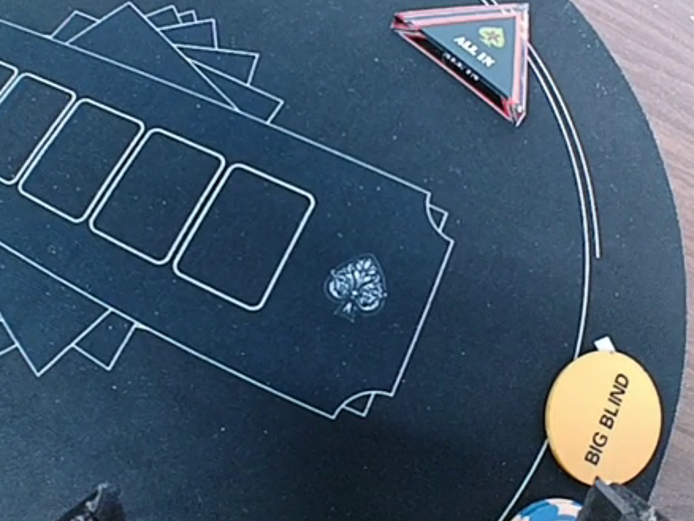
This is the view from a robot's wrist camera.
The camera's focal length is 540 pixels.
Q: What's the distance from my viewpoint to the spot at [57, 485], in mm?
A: About 143 millimeters.
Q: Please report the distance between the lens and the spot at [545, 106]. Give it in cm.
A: The camera is 21.4 centimeters from the spot at [545, 106].
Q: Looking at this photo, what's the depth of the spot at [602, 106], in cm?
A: The camera is 21.9 centimeters from the spot at [602, 106].
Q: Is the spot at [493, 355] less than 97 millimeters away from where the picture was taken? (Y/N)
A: N
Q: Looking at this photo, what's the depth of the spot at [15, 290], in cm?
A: 16.2 centimeters.
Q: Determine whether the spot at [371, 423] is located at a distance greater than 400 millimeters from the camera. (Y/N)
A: N
